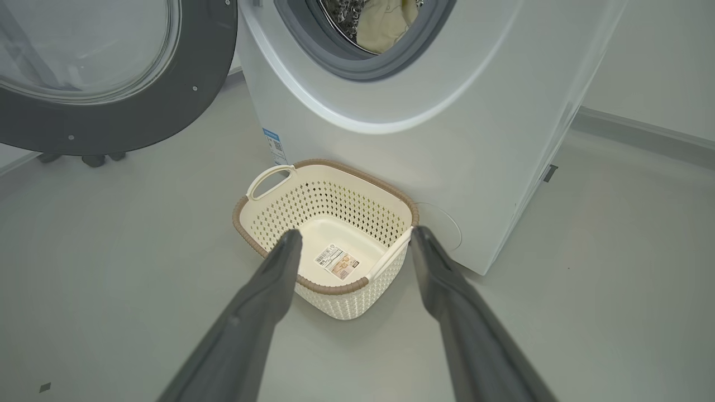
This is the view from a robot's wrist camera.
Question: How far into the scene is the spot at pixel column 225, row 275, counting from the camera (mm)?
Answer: 536

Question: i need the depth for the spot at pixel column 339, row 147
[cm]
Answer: 51.7

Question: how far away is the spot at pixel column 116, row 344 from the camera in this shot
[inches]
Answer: 17.6

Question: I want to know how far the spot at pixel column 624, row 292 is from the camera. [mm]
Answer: 467

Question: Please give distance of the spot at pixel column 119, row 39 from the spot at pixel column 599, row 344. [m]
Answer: 0.828

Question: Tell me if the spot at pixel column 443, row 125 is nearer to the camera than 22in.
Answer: yes

